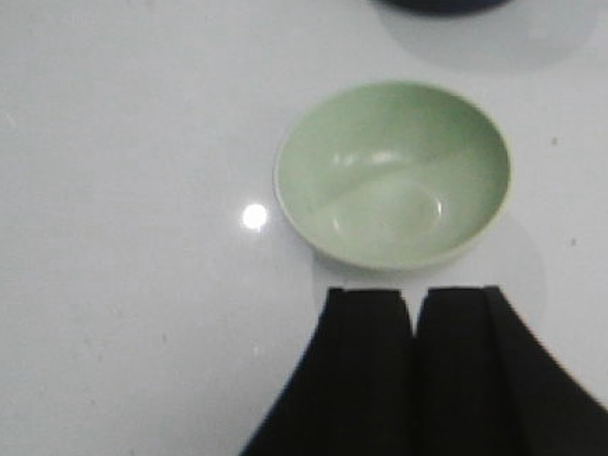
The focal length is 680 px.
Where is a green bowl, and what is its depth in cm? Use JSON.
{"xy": [395, 170], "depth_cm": 45.7}
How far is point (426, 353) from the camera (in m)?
0.100
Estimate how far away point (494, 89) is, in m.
0.500
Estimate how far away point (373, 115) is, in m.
0.438
